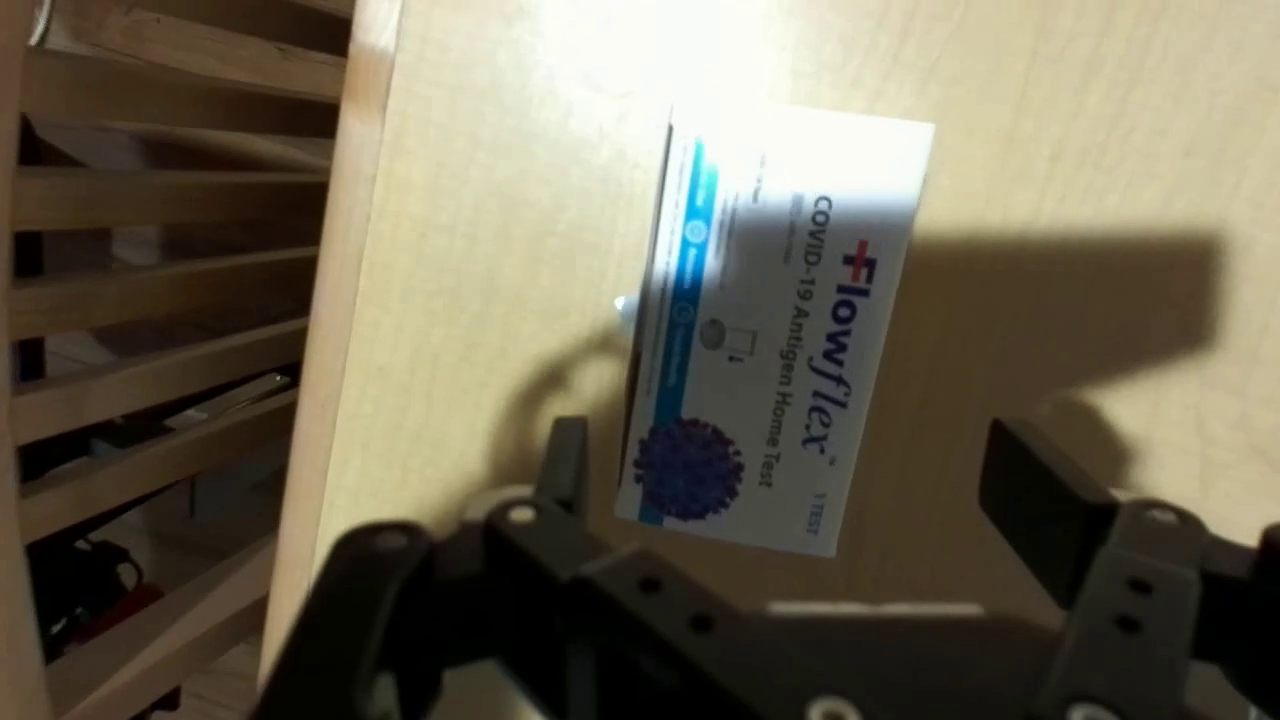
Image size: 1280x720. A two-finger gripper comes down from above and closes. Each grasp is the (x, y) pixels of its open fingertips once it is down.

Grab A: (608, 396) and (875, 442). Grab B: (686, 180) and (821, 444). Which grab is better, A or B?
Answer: A

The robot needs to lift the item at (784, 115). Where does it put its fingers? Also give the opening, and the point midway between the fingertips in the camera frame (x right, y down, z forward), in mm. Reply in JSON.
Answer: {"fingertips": [[612, 297], [904, 346]], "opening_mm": 87, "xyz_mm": [32, -13, 216]}

